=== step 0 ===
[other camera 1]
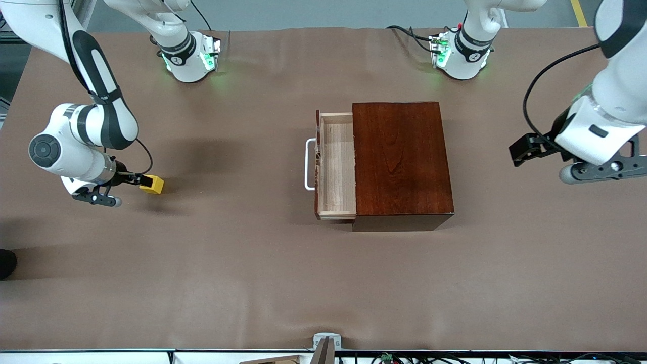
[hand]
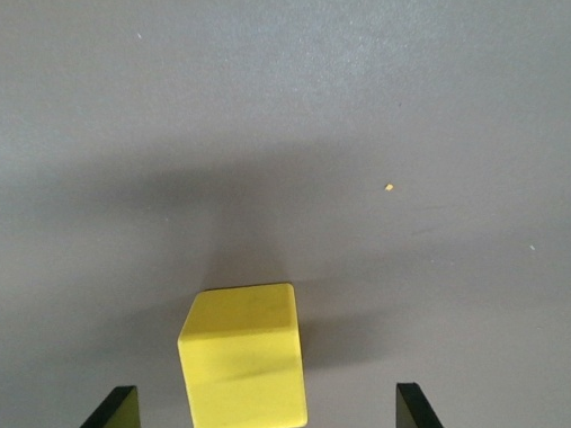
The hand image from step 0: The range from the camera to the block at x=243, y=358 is 0.184 metres.
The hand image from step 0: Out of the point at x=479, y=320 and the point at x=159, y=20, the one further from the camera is the point at x=479, y=320.
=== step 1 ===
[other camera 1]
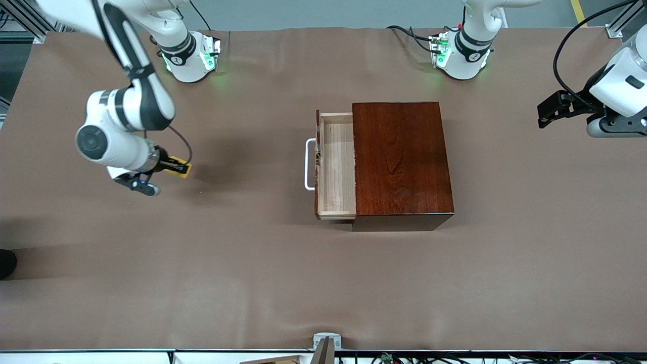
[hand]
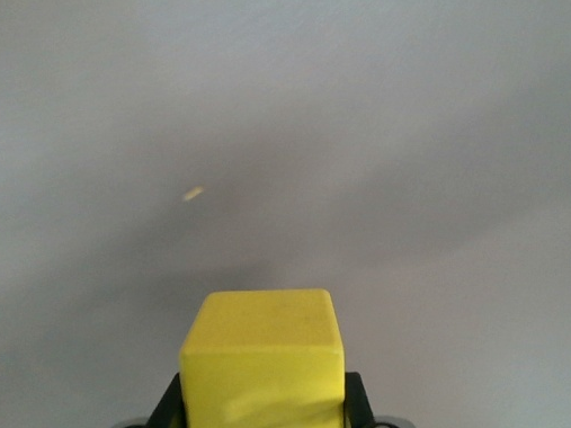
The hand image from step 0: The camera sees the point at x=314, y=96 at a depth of 0.199 metres.
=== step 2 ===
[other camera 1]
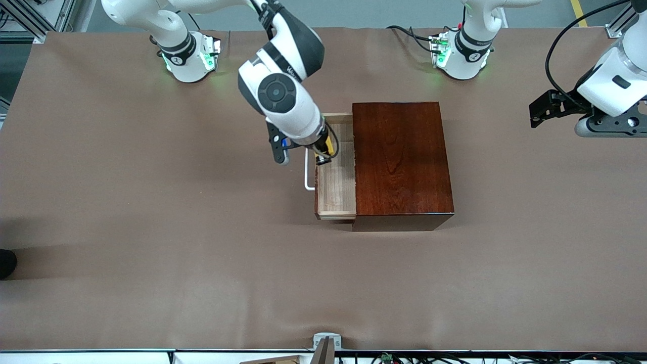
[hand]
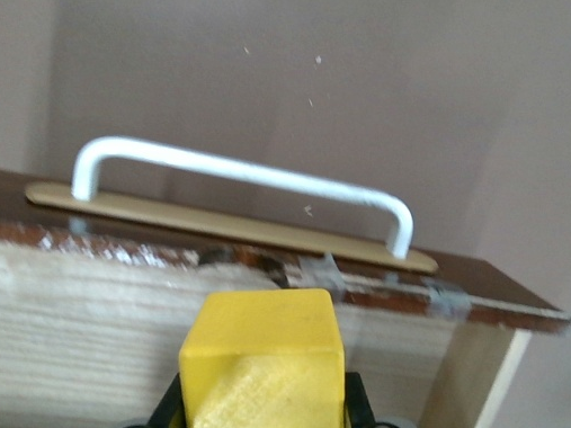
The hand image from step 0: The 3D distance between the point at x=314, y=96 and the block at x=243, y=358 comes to 0.120 metres.
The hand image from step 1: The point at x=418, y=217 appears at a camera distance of 0.264 metres.
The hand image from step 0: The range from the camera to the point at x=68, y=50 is 0.193 metres.
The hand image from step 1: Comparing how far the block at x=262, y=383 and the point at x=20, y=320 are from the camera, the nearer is the block at x=262, y=383.
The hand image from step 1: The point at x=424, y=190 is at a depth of 0.259 metres.
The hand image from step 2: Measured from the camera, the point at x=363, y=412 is 0.123 metres away.
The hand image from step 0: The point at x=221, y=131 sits 0.202 metres from the camera.
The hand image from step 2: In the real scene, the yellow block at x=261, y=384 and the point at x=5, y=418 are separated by 0.220 metres, point to point.
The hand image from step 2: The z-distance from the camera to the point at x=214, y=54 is 0.328 metres.
